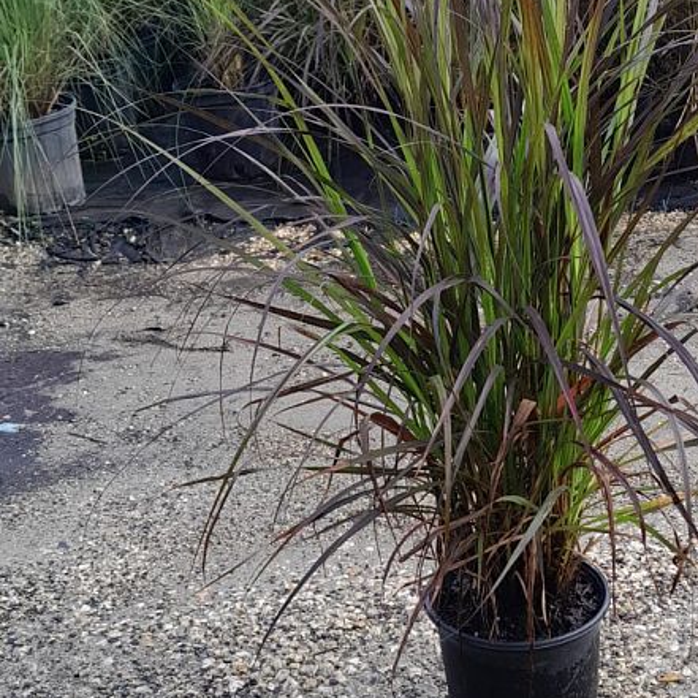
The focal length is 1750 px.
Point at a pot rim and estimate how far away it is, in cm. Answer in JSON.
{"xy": [538, 640], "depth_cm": 230.9}
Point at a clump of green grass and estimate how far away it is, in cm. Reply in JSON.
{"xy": [515, 124], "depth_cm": 216.8}
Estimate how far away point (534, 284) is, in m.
2.236
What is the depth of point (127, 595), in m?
3.028
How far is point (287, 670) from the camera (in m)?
2.745
